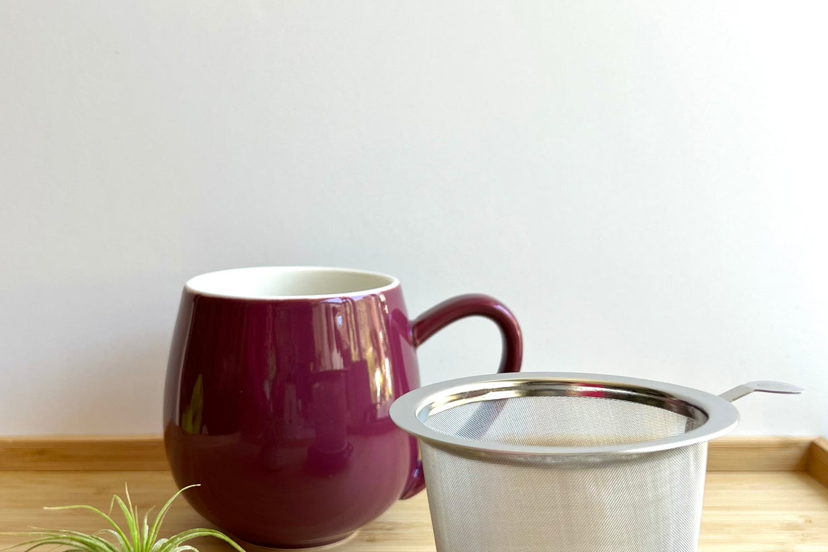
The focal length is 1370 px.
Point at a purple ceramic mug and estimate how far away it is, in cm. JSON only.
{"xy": [300, 396], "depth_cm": 44.0}
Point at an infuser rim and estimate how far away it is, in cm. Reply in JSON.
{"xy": [572, 386], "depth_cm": 38.6}
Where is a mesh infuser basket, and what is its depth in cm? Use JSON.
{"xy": [566, 534], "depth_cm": 33.4}
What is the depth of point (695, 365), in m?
0.567
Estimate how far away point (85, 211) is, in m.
0.557
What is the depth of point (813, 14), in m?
0.539
